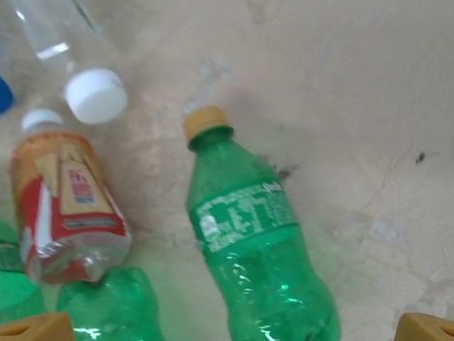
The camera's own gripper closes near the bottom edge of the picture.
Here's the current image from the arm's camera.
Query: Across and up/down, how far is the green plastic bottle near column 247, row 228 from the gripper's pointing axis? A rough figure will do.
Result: The alignment correction needed for the green plastic bottle near column 247, row 228 in the tool frame is 1 cm to the right and 4 cm down.
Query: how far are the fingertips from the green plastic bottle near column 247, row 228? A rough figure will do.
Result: The fingertips are 11 cm from the green plastic bottle near column 247, row 228.
